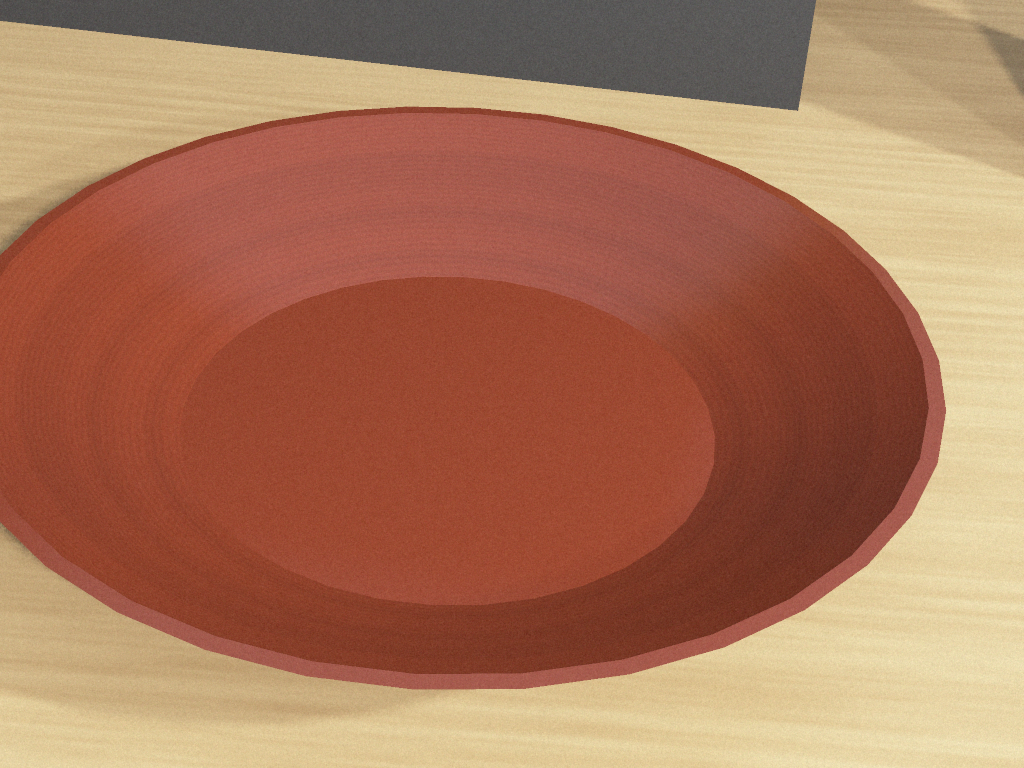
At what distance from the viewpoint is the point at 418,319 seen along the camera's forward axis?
35.0 cm

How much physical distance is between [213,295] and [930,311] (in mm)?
152

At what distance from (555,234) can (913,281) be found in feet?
0.26

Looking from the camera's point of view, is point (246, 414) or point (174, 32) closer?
point (246, 414)

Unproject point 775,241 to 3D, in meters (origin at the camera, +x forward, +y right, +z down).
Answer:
(0.351, 0.054, -0.029)

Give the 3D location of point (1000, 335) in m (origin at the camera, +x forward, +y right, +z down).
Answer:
(0.363, 0.103, -0.010)

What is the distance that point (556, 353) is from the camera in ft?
1.12

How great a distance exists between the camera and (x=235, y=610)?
263 mm

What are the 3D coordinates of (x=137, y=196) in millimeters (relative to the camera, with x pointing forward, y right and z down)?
(350, -76, -38)

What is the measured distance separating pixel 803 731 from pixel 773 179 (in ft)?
0.58

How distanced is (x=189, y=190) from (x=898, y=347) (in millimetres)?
148

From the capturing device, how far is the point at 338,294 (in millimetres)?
356

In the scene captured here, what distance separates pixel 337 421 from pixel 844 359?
9.6cm

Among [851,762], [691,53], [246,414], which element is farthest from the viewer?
[691,53]

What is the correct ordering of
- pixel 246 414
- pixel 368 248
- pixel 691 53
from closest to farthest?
pixel 246 414 → pixel 368 248 → pixel 691 53

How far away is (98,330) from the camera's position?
12.82 inches

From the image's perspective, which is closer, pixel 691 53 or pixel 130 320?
pixel 130 320

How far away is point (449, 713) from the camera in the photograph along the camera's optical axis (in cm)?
26.9

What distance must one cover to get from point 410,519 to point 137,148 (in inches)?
6.05

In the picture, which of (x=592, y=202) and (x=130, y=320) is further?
(x=592, y=202)

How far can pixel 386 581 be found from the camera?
287mm

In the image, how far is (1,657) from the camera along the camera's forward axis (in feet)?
0.90

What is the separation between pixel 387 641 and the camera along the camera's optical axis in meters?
0.26
